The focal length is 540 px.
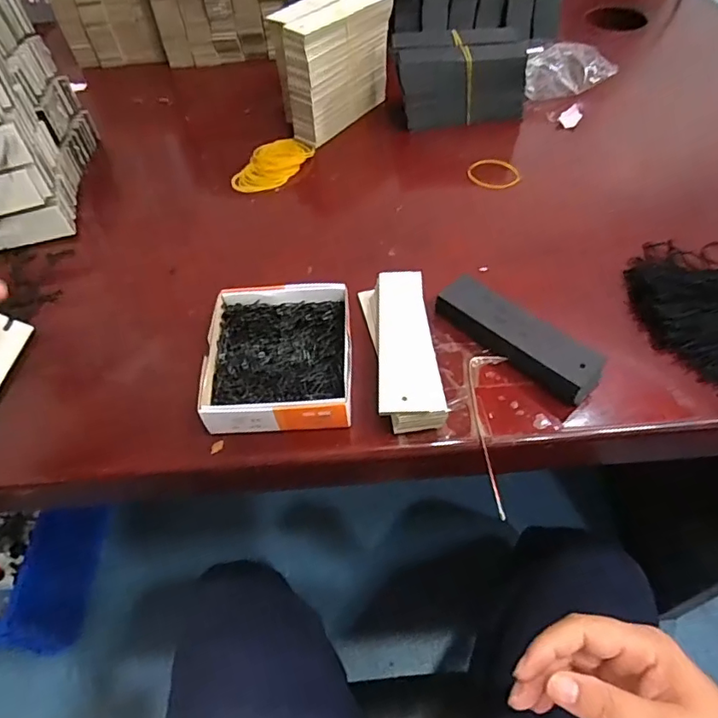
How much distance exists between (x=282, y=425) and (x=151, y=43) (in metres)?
0.625

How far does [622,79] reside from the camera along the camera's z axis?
1254mm

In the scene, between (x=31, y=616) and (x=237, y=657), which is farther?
(x=31, y=616)

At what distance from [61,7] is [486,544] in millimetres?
1056

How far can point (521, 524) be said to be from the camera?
109.9 centimetres

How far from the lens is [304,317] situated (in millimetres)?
407

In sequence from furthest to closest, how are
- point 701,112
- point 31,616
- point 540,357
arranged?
point 701,112 → point 31,616 → point 540,357

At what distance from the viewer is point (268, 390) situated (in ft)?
1.229

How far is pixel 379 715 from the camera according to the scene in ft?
1.833

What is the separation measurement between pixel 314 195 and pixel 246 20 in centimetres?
23.8

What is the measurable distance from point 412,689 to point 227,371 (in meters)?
0.414

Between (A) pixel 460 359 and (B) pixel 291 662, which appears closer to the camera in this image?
(A) pixel 460 359

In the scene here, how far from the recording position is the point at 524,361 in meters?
0.382

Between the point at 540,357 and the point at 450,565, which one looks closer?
the point at 540,357

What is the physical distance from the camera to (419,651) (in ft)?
3.053

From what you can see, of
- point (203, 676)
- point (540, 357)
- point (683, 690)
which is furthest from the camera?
point (203, 676)

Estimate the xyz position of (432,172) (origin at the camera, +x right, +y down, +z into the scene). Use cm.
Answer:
(8.9, -22.4, 64.6)

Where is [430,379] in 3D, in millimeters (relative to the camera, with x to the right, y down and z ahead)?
(48, 14, 361)

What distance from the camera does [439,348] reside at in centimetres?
40.6

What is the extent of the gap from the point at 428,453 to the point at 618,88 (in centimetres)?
129.4

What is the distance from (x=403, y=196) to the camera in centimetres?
66.5

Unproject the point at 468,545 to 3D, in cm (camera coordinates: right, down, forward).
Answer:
(20.7, 35.2, 101.2)

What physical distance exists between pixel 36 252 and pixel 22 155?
0.094 meters
